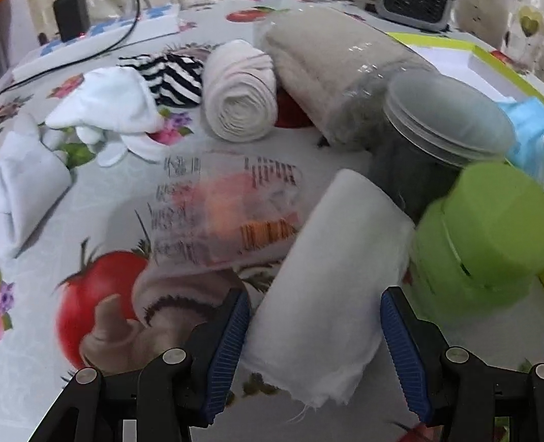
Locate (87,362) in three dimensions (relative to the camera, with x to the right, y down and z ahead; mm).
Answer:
(-86, 64, 115)

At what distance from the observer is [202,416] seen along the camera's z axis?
0.066 meters

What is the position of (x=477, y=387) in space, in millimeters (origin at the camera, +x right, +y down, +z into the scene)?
(48, 41, 56)

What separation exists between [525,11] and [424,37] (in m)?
0.488

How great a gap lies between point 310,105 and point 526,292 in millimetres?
152

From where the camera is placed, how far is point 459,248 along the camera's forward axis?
9.5 centimetres

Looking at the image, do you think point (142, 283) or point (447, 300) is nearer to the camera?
point (447, 300)

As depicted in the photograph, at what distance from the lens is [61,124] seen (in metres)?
0.156

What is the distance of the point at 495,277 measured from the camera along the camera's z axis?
0.085 metres

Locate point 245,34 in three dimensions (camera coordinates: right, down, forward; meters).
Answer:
(-0.037, -0.219, 0.324)

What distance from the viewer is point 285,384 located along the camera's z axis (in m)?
0.101

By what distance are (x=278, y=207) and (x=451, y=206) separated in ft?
0.249

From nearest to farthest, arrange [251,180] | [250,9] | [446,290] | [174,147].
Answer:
[446,290] → [251,180] → [174,147] → [250,9]

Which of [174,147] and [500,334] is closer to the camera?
[500,334]

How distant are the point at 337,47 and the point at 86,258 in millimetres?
184

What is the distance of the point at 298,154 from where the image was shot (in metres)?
0.190

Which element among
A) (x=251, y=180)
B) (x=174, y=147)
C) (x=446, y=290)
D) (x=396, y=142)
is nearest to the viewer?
(x=446, y=290)

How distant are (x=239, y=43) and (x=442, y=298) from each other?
0.649ft

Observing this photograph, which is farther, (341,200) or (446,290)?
(341,200)

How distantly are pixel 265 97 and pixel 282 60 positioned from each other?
40 millimetres

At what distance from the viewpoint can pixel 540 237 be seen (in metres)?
0.080

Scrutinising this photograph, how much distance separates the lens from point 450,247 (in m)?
0.100

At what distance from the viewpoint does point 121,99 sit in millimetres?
169
